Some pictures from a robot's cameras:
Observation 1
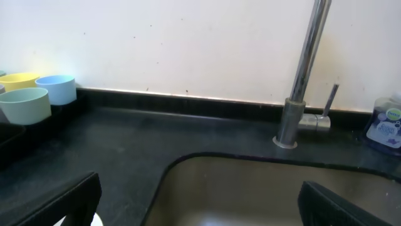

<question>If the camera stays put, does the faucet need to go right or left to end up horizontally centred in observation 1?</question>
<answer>Left</answer>
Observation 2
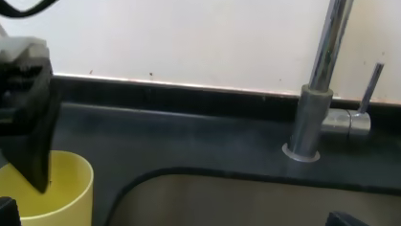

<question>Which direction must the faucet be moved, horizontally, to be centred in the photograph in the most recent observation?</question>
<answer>Left</answer>
